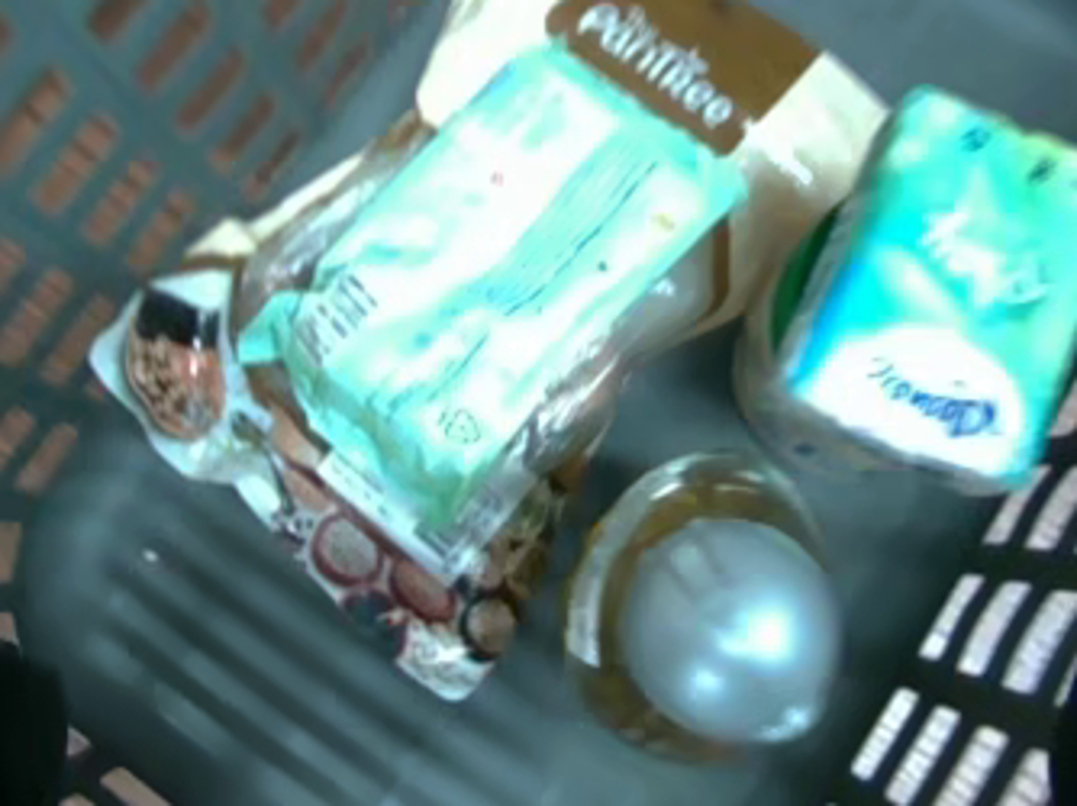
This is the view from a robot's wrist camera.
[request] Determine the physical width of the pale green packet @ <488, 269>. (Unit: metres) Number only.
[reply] 0.07
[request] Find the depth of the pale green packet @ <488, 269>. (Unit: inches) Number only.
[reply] 11
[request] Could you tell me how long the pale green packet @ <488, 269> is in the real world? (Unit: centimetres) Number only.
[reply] 13
